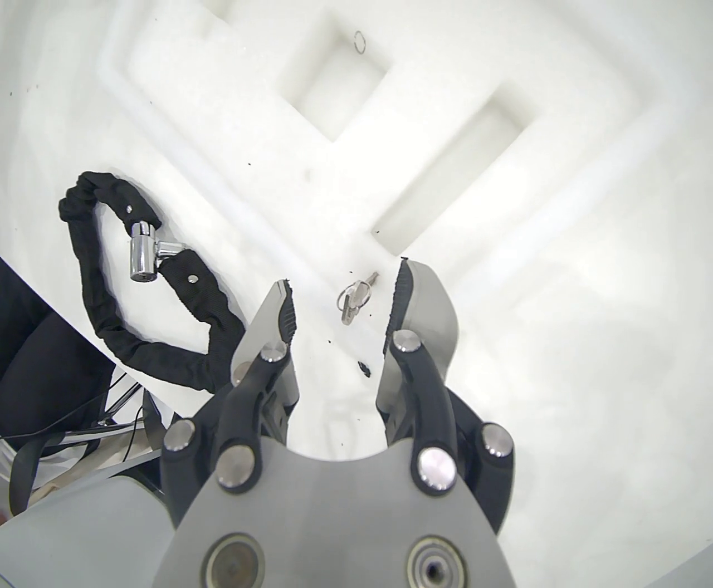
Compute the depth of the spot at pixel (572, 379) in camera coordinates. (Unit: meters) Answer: 0.176 meters
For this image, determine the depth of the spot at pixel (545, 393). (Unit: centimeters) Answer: 18.4 centimeters
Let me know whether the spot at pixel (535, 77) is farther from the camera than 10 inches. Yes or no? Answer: No
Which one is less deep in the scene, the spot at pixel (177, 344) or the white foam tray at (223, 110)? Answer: The white foam tray at (223, 110)
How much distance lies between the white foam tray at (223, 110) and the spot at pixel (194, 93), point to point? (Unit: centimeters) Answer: 2.6 centimeters
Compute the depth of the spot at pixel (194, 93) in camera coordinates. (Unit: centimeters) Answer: 16.7 centimeters
